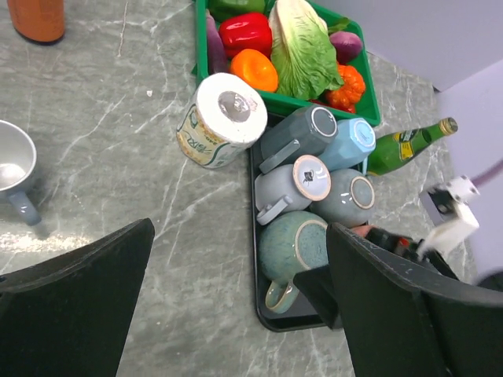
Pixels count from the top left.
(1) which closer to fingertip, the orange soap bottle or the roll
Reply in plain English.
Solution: The fingertips lie closer to one of the orange soap bottle and the roll: the roll.
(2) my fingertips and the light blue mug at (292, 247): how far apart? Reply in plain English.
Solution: The light blue mug at (292, 247) is located 256 mm from the end effector's fingertips.
